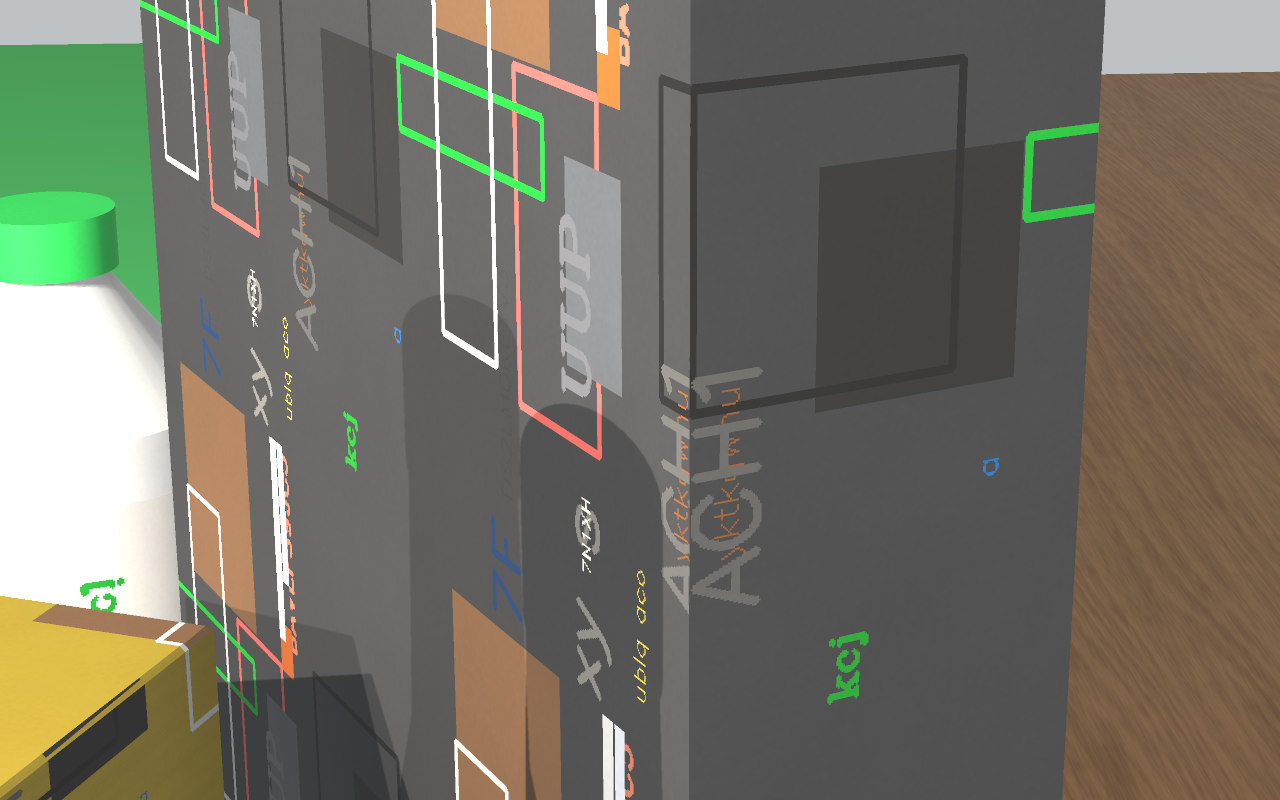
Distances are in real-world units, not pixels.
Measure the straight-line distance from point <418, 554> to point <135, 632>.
approx 41 mm
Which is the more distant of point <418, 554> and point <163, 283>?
Point <163, 283>.
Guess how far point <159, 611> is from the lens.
That's 553 mm.
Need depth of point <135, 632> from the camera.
352 mm or so.
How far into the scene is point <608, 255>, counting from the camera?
Somewhere near 289 mm.
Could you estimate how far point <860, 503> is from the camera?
Somewhere near 292 mm.
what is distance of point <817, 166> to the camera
Point <817, 166> sits about 276 mm away.
